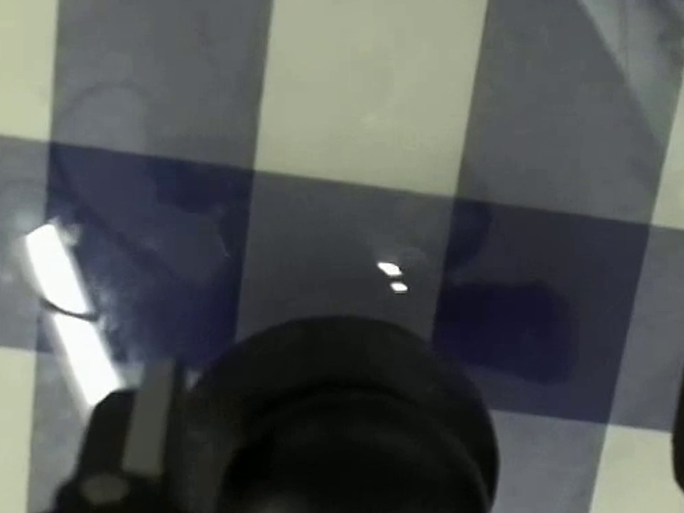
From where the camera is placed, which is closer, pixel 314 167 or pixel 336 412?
pixel 336 412

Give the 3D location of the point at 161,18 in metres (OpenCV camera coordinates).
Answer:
(-0.035, -0.046, 0.194)

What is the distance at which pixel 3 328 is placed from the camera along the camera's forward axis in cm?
20.4

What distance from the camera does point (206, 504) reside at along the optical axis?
16.5cm

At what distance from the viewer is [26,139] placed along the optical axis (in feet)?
0.643

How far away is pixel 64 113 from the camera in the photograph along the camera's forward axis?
0.196m

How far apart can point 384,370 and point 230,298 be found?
4.3cm

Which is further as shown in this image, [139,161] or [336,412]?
[139,161]

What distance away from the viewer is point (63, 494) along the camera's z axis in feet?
0.379

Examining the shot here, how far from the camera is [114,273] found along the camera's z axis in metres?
0.204

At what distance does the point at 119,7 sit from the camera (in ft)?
0.632

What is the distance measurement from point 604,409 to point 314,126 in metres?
0.088

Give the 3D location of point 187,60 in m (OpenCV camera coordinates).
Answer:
(-0.030, -0.038, 0.196)

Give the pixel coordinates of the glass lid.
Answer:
(365, 71)

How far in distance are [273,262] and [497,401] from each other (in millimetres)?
58

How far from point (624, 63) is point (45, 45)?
0.374ft

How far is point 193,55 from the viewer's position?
0.643 ft

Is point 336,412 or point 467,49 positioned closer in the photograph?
point 336,412
